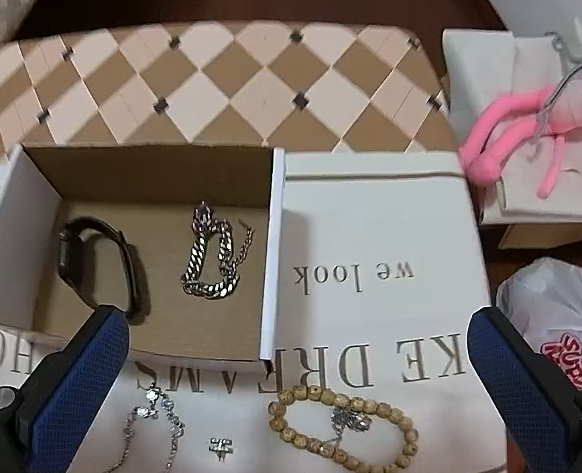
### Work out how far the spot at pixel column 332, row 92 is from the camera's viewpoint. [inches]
The depth is 13.5 in.

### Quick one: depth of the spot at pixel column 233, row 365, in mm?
About 207 mm from the camera.

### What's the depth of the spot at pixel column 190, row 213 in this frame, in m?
The spot at pixel column 190, row 213 sits about 0.290 m away.

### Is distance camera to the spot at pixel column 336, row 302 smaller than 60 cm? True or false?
true

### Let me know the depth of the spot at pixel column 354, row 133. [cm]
Maybe 32.5 cm.

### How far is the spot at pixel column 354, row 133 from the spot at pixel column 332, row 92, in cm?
~4.7 cm

